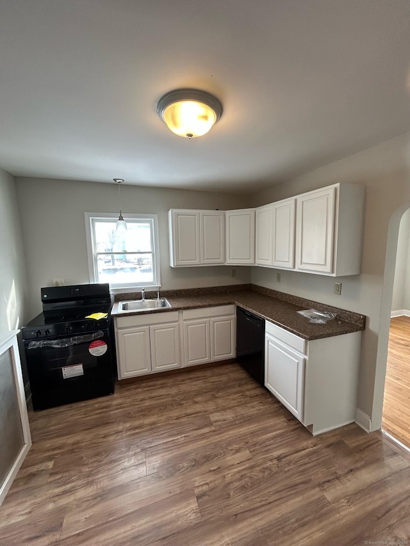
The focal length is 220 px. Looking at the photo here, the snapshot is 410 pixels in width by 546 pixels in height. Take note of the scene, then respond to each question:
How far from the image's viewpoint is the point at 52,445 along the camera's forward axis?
6.19ft

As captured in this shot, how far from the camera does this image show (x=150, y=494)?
4.92 ft

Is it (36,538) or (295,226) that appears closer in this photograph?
(36,538)

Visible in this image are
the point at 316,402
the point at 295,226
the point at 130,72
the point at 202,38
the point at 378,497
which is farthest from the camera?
the point at 295,226

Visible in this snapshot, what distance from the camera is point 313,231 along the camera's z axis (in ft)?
7.02

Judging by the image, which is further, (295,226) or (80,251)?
(80,251)

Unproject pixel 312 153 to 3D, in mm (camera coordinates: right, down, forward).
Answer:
(1004, -1108, 2057)

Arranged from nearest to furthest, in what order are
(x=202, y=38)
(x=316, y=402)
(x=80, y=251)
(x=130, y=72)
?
(x=202, y=38) < (x=130, y=72) < (x=316, y=402) < (x=80, y=251)

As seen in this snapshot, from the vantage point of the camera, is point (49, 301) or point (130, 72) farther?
point (49, 301)

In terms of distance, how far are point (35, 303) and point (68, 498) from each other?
2.11m

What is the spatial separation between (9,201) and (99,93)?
198cm

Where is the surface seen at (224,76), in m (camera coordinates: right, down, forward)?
(0.10, -0.99, 1.11)

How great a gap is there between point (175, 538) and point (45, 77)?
8.47 ft

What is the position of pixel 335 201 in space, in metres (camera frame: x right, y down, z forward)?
(1.12, -0.61, 1.90)

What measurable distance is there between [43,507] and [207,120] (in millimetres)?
2666

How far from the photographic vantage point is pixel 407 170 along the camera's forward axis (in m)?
1.67

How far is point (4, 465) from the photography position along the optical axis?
5.08 feet

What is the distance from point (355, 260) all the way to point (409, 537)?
5.82ft

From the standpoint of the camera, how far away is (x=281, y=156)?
2117mm

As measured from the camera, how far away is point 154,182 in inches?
117

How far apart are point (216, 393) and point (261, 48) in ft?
9.27

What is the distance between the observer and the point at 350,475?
5.21ft

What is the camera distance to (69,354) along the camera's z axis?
2348 millimetres
